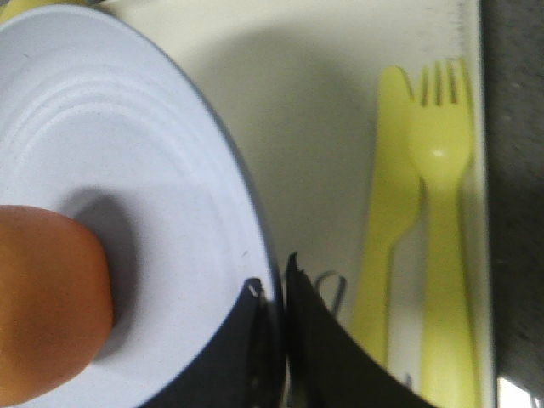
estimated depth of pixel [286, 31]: 24.0 cm
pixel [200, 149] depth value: 14.2 cm
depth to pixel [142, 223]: 16.2 cm
